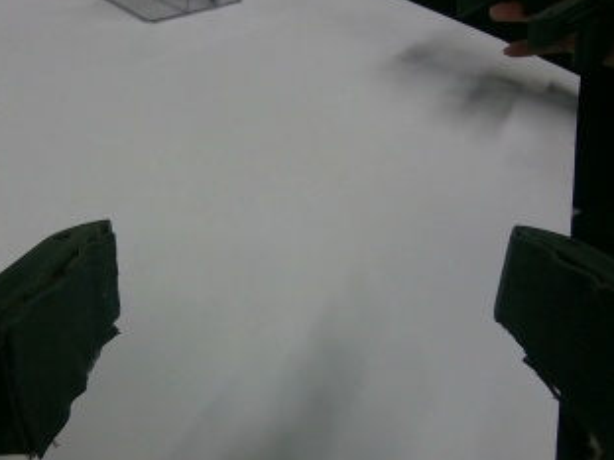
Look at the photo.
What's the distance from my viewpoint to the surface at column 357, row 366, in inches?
Around 6.5 inches.

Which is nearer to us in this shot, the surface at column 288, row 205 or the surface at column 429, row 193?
The surface at column 288, row 205.

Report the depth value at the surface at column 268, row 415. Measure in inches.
Around 5.6 inches.

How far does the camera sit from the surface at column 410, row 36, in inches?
Around 18.5 inches.

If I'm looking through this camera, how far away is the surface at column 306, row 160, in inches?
Around 9.9 inches.

